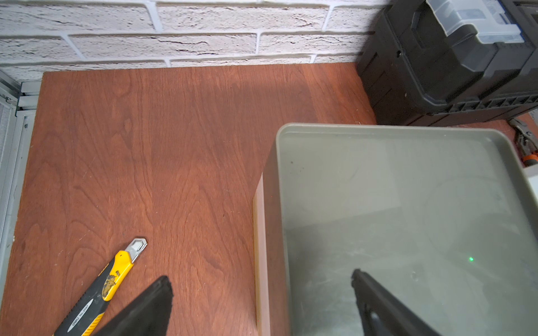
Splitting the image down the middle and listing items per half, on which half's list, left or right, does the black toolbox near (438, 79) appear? right
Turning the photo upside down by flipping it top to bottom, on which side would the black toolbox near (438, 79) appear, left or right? right
